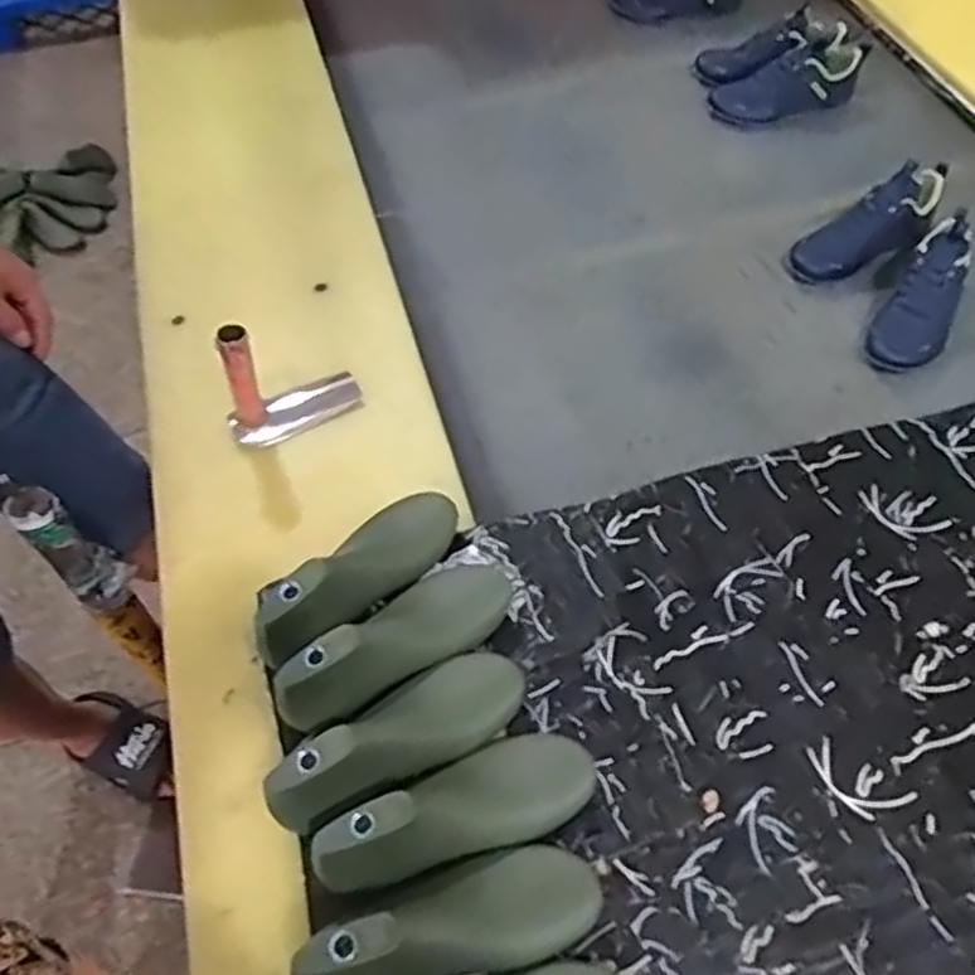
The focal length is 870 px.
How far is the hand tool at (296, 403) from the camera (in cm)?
77.9
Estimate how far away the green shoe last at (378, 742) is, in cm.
60.7
